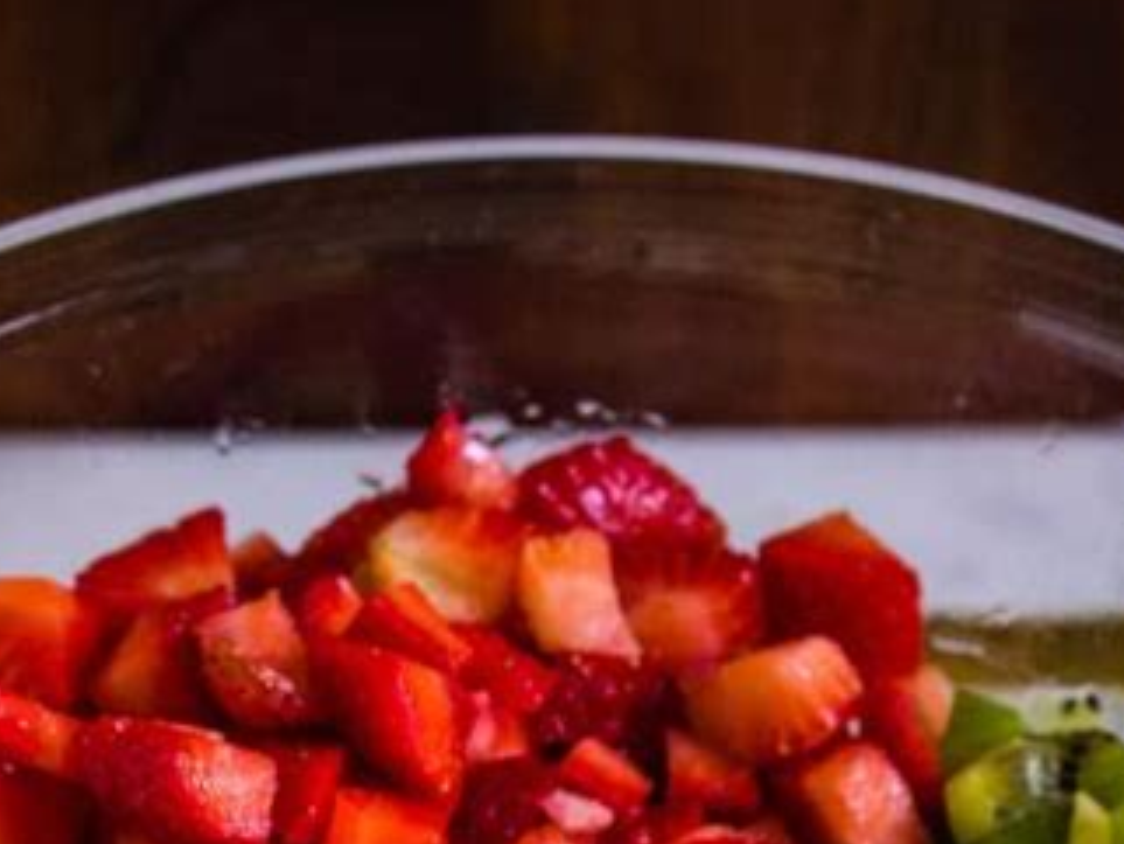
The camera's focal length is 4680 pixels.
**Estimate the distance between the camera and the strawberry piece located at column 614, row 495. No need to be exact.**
57cm

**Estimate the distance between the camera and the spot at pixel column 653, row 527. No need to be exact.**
57cm

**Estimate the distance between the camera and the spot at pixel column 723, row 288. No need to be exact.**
60cm

